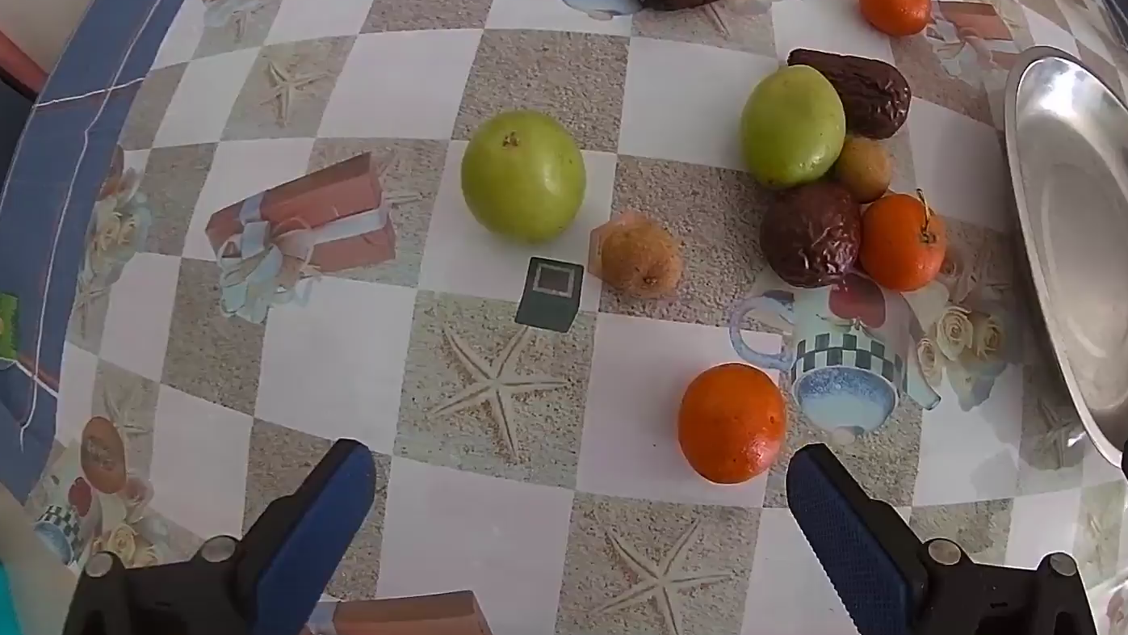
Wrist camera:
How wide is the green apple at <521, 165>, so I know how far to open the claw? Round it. Around 4 cm across.
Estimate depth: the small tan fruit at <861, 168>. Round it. Its depth is about 16 cm.
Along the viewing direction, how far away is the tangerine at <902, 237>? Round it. 14 cm from the camera.
